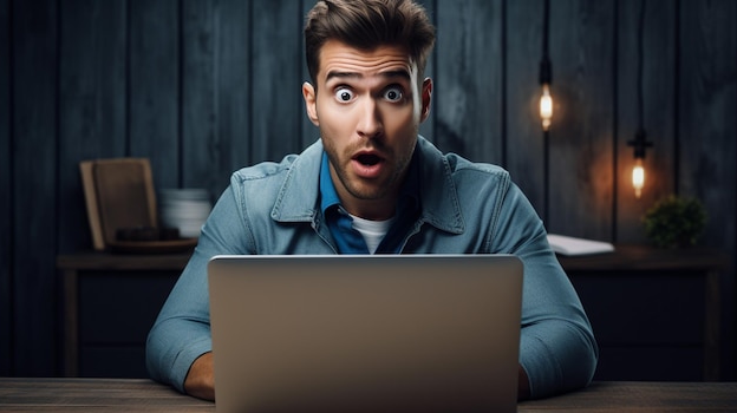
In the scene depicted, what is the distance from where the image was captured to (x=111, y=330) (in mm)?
2797

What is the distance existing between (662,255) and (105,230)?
1.86 meters

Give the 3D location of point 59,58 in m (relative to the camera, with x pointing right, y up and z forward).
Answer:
(-1.12, 0.54, 3.20)

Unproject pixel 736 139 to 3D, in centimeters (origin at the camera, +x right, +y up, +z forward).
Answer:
(132, 24, 317)

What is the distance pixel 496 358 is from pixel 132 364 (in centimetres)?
197

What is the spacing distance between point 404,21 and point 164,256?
54.4 inches

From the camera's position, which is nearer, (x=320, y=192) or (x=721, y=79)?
(x=320, y=192)

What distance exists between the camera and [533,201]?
3.22 metres

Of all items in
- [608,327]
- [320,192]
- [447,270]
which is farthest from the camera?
[608,327]

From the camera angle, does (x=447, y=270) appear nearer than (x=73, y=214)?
Yes

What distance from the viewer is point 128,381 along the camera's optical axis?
140 centimetres

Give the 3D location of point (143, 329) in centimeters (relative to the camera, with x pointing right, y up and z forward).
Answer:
(-71, -39, 279)

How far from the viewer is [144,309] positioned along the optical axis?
2783 millimetres

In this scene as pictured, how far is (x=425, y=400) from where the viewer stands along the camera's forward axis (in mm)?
1067

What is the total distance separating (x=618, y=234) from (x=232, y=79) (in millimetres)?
1514

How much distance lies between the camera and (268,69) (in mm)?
3200

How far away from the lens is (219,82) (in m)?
3.21

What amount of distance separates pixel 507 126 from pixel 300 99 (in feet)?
2.48

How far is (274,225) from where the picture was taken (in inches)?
73.1

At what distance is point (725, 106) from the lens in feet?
10.4

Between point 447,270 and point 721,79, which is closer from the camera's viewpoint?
point 447,270

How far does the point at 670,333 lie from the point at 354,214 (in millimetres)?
1386

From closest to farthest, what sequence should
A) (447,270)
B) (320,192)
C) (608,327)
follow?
1. (447,270)
2. (320,192)
3. (608,327)
